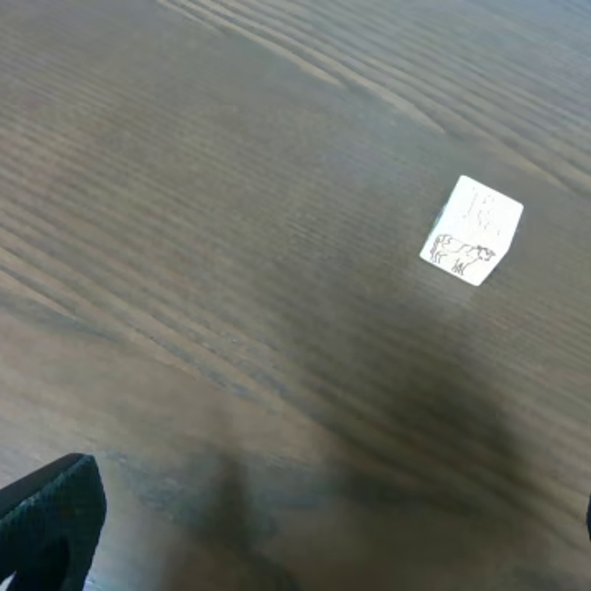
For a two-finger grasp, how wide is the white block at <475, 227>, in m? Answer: 0.031 meters
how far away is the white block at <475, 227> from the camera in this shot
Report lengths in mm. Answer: 218 millimeters
